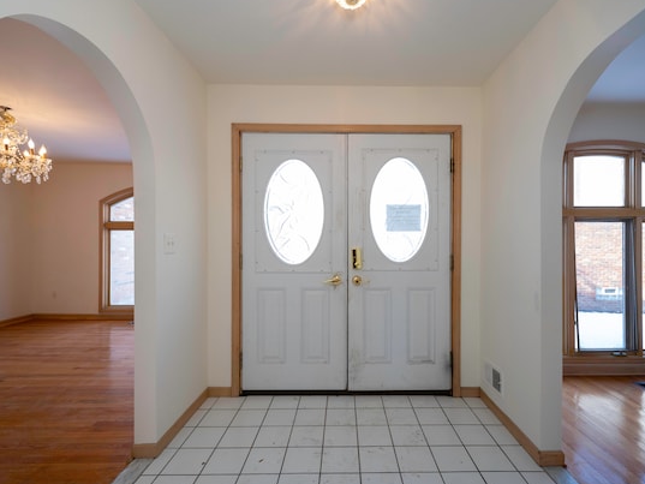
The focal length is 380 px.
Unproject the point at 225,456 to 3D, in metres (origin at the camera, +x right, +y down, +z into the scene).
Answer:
(-0.60, 1.33, 2.43)

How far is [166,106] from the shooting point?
2.58 m

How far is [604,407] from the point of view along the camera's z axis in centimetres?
302

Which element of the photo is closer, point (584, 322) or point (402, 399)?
point (402, 399)

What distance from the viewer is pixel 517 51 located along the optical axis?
258cm

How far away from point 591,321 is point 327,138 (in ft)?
10.8

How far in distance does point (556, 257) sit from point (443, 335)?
130 centimetres

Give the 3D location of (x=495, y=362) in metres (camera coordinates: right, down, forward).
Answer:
(1.35, 0.94, 2.92)

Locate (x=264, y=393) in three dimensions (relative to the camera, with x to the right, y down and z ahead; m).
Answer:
(-0.49, 1.30, 3.33)

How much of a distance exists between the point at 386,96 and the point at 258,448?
2851 millimetres

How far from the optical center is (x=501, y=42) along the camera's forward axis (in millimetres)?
2529

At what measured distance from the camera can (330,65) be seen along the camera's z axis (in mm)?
2887

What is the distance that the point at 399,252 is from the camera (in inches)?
130

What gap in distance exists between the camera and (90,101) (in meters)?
3.85

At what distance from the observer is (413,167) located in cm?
329

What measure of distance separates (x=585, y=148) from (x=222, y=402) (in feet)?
13.9

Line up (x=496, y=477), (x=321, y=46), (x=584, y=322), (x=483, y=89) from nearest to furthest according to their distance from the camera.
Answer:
1. (x=496, y=477)
2. (x=321, y=46)
3. (x=483, y=89)
4. (x=584, y=322)

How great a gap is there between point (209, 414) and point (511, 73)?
338 centimetres

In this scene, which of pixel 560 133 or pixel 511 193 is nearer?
pixel 560 133

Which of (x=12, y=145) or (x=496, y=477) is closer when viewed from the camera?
(x=496, y=477)

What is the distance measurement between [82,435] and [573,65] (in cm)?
386

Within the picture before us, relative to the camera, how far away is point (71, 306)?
7.03m

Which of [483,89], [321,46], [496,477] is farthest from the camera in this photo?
[483,89]
